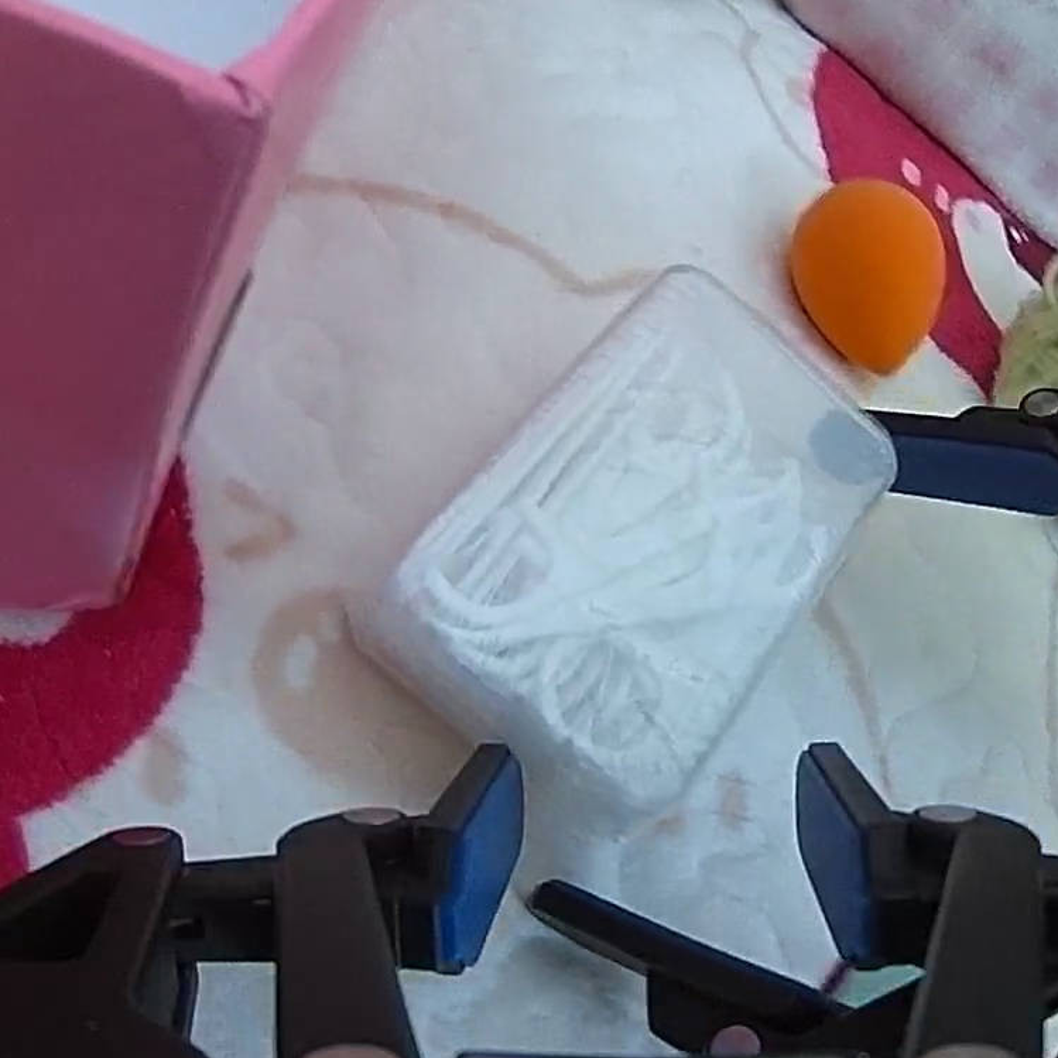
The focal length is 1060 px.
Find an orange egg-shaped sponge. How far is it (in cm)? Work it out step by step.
Position in the image: (868, 246)
Edge pixels: (809, 206), (930, 327)
Size in the image = √((930 − 809)² + (327 − 206)²) = 171 px
Real size ≈ 4.3 cm
Depth = focal length × real size ÷ size in the image = 1060 × 4.3 ÷ 171 = 26.7 cm
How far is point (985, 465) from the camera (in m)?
0.187
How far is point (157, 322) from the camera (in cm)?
7.1
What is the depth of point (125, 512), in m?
0.099
